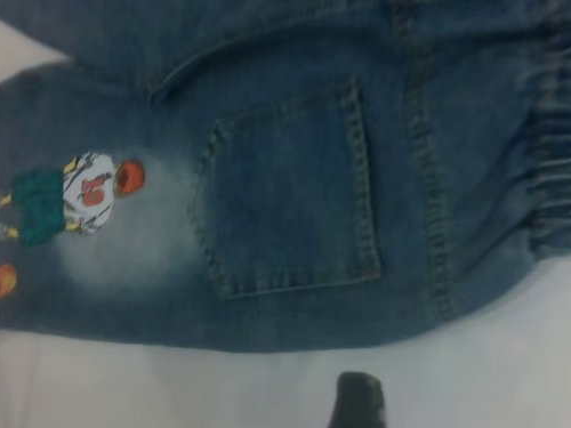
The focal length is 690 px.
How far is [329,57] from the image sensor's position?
39.4 cm

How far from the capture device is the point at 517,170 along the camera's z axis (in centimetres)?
32.8

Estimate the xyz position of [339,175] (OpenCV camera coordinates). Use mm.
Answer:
(30, -22, 387)

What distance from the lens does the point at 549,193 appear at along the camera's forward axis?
0.313m

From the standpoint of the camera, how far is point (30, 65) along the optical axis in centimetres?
54.4

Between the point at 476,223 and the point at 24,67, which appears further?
the point at 24,67

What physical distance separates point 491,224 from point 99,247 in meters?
0.277

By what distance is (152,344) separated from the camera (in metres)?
0.452

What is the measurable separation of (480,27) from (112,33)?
26.4cm

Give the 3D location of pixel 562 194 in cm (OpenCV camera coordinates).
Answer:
(12.4, -0.9, 31.0)

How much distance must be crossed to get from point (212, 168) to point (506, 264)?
0.195m

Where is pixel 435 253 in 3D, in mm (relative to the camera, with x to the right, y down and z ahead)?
(76, 20, 348)

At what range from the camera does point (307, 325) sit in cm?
38.8

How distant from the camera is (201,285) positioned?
17.03 inches

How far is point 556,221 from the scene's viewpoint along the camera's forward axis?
0.307m

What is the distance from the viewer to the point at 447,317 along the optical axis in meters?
0.341

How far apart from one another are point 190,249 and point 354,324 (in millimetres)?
125

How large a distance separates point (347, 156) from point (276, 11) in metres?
0.097

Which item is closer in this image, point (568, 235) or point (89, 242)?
point (568, 235)

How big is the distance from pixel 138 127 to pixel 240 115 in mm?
86

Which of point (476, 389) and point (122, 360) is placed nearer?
point (476, 389)
